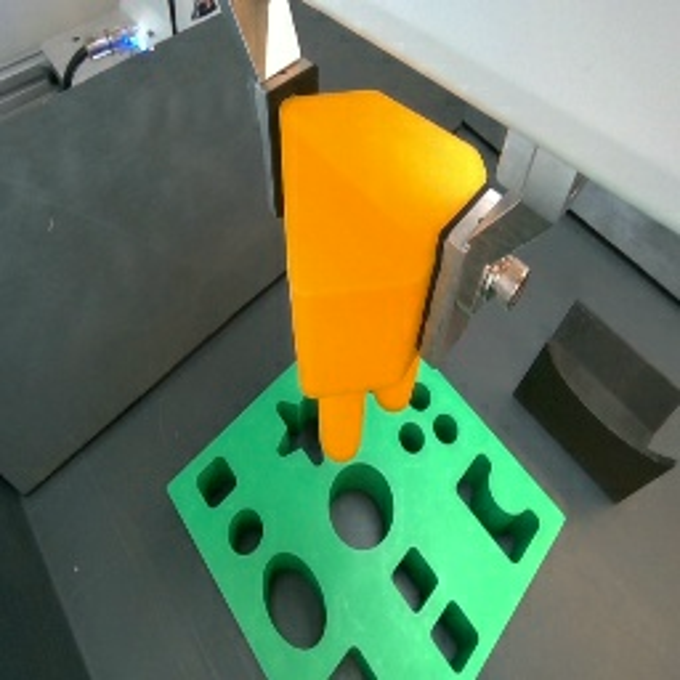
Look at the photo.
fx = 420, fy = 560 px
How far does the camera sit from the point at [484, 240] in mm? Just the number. 103
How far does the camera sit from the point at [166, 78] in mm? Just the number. 385
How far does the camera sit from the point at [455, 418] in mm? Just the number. 363
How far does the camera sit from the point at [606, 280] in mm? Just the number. 508
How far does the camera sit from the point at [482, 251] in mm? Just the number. 104
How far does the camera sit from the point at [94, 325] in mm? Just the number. 377
